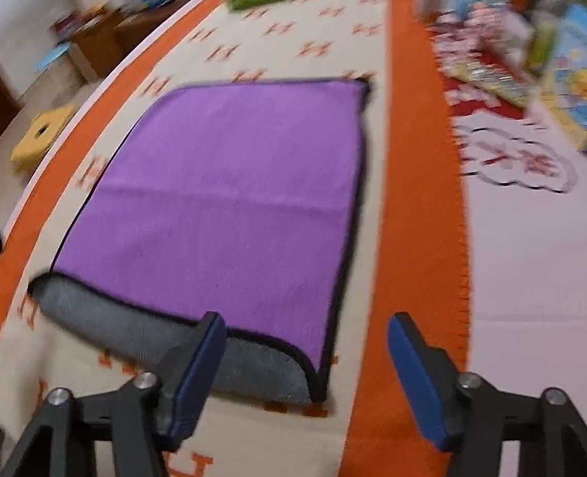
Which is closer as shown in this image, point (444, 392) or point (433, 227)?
point (444, 392)

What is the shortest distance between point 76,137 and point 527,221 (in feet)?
1.927

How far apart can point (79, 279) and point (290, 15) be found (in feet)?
1.810

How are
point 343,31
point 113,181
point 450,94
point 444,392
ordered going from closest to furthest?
point 444,392 < point 113,181 < point 450,94 < point 343,31

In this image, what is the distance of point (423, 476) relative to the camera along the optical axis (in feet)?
0.525

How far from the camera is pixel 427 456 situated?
167mm

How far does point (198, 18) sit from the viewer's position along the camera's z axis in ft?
1.793

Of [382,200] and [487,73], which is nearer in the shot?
[382,200]

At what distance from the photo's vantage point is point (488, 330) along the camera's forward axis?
0.205 metres

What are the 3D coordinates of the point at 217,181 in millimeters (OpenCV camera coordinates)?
(-72, -53, 293)

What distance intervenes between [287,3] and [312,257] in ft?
1.898

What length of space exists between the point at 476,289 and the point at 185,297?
0.759 ft

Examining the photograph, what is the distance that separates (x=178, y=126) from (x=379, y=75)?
10.34 inches

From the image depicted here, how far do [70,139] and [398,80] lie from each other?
48.2 centimetres

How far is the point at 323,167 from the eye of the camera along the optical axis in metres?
0.288

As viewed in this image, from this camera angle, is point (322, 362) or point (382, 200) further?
point (382, 200)

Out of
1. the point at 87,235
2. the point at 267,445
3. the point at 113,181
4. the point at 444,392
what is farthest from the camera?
the point at 113,181

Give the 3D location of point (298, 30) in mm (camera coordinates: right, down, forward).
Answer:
(4, -348, 453)

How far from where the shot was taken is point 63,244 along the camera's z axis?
281 mm

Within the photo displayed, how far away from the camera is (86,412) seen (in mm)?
64

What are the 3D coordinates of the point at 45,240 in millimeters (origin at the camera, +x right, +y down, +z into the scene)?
(-293, 4, 291)

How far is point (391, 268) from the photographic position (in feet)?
0.785

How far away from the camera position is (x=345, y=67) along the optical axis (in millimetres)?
382
